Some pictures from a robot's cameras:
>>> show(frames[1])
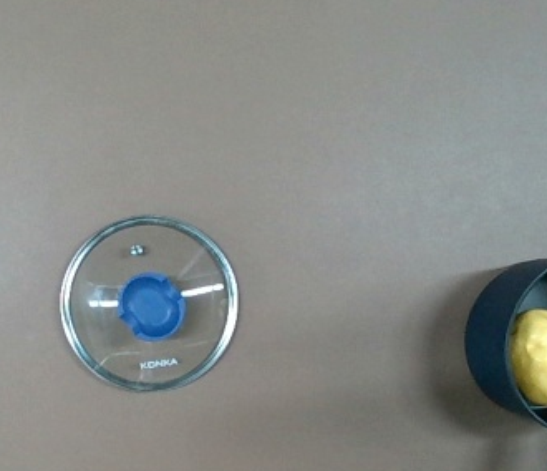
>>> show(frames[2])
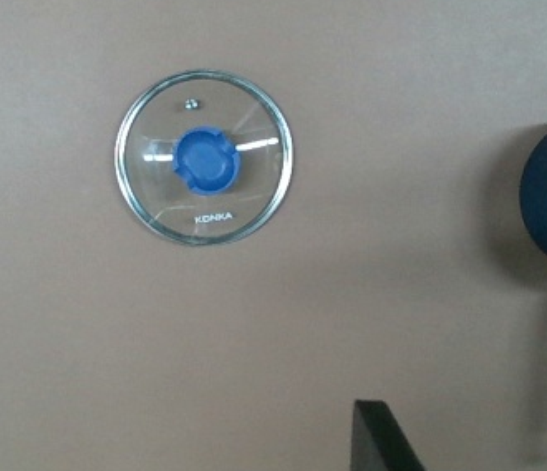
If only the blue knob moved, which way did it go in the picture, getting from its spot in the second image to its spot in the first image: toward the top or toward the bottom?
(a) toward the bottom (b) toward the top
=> a
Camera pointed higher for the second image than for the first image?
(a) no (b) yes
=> a
